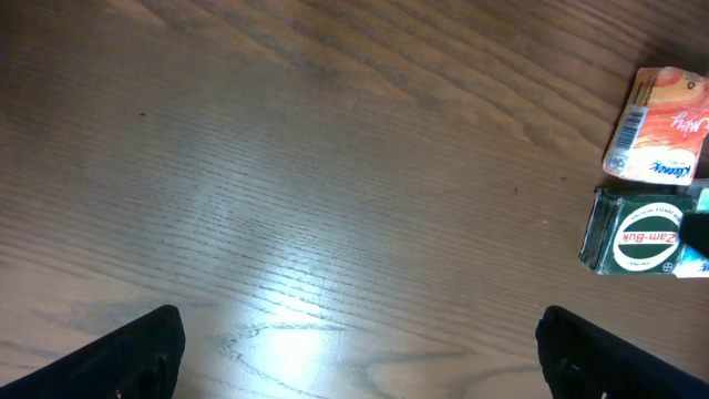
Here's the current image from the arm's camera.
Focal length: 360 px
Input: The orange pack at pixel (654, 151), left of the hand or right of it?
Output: Right.
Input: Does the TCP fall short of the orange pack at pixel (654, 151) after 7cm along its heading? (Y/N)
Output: Y.
